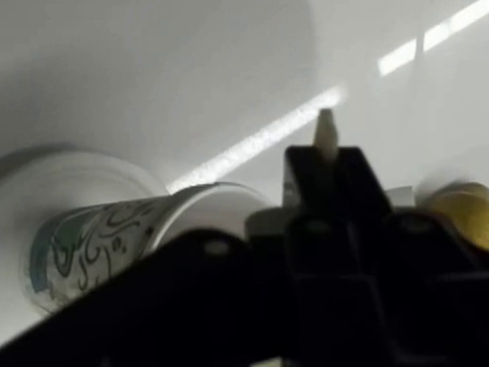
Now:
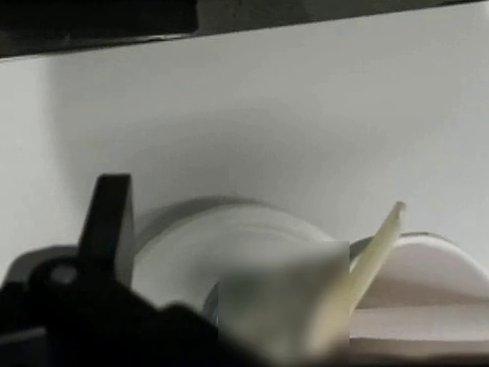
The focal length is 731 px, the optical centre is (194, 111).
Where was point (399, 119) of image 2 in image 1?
[184, 39]
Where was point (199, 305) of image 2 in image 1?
[29, 253]
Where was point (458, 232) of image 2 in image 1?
[243, 131]
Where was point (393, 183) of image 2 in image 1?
[185, 100]
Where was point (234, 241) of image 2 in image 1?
[52, 188]
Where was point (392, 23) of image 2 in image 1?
out of view
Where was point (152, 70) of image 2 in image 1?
out of view
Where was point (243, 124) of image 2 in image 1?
[43, 73]
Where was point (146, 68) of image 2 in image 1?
out of view
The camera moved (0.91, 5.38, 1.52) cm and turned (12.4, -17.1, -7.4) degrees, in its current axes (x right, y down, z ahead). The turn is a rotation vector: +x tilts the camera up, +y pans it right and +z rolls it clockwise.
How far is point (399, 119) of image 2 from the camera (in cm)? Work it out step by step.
Match in image 1: (184, 39)
Lens distortion: small
Corrected for the turn = (184, 39) rotated by (-12.4, 17.1, 7.4) degrees = (408, 213)
Disparity in y = 213 - 119 = 94 px
Pixels from centre = 213 - 111 = 102 px
Depth = (focal length * move down - pixels from centre * move ahead) / disparity = (731 * 5.38 - 102 * 1.52) / 94 = (3932.78 - 155.04) / 94 = 3777.74 / 94 = 40.2 cm
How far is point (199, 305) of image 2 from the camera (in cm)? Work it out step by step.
Match in image 1: (29, 253)
Lens distortion: small
Corrected for the turn = (29, 253) rotated by (-12.4, 17.1, 7.4) degrees = (219, 412)
Disparity in y = 412 - 305 = 107 px
Pixels from centre = 412 - 111 = 301 px
Depth = (focal length * move down - pixels from centre * move ahead) / disparity = (731 * 5.38 - 301 * 1.52) / 107 = (3932.78 - 457.52) / 107 = 3475.26 / 107 = 32.5 cm
